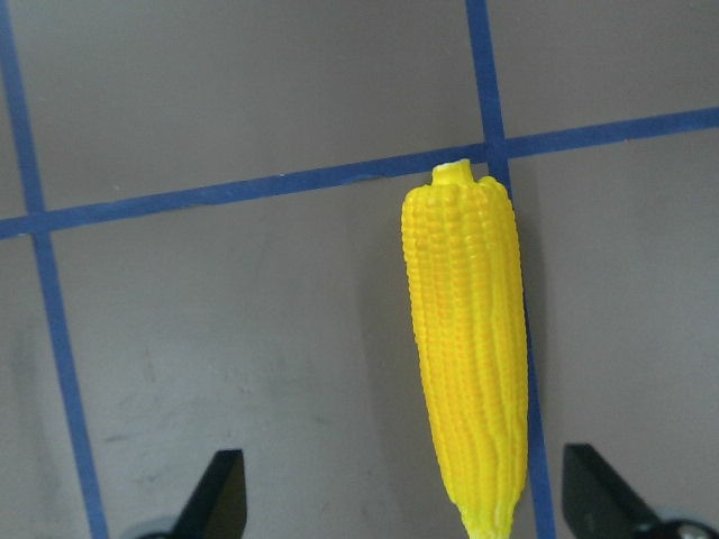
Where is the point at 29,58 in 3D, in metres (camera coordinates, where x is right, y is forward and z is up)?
(-0.164, 0.257, 0.106)

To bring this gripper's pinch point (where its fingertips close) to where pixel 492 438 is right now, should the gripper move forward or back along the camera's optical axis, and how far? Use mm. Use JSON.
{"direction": "forward", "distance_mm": 67}

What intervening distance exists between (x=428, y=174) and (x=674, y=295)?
13.8 cm

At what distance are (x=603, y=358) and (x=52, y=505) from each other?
0.303 meters

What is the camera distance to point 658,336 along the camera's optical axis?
0.862ft

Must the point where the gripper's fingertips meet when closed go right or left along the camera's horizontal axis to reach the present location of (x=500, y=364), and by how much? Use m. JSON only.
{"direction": "right", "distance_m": 0.048}

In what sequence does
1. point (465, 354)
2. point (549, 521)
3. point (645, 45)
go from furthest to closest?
point (549, 521)
point (645, 45)
point (465, 354)

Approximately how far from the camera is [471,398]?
0.225 meters

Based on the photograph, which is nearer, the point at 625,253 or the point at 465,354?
the point at 465,354

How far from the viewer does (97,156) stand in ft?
0.859

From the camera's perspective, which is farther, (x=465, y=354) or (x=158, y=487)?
(x=158, y=487)

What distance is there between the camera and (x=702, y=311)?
0.856 ft

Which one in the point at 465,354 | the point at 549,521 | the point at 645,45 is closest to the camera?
the point at 465,354

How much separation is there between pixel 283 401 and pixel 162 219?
0.367 ft

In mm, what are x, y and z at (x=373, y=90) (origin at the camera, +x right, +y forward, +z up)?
(6, 255, 88)

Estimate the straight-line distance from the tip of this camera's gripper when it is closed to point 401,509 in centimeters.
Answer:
13.4

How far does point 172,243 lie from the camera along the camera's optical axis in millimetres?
265

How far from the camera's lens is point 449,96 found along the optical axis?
254mm

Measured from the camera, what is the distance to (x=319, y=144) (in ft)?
0.846

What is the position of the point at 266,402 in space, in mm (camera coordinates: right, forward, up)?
(-49, 272, -68)

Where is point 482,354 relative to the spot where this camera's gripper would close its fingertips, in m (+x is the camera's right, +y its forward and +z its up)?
(0.039, 0.061, 0.023)

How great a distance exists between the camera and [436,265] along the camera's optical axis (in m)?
0.220

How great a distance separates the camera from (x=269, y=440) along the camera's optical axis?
274 millimetres

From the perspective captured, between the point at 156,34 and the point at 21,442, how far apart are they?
22.5 cm

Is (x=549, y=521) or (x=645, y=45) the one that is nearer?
(x=645, y=45)

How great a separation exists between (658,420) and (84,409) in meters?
0.299

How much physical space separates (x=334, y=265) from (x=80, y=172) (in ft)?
0.448
